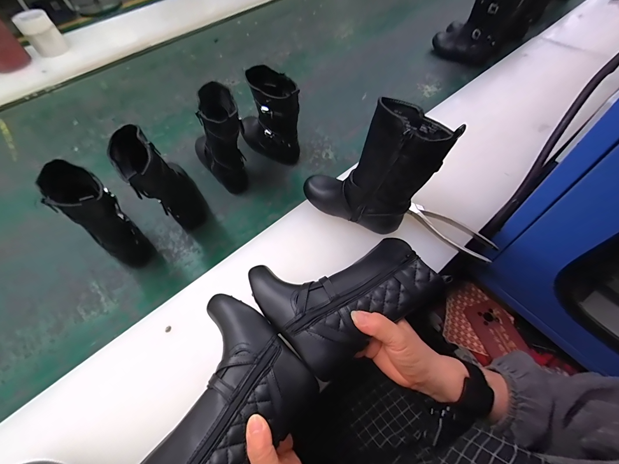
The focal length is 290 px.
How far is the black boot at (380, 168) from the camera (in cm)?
40.8
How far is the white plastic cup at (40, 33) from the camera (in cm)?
85.6
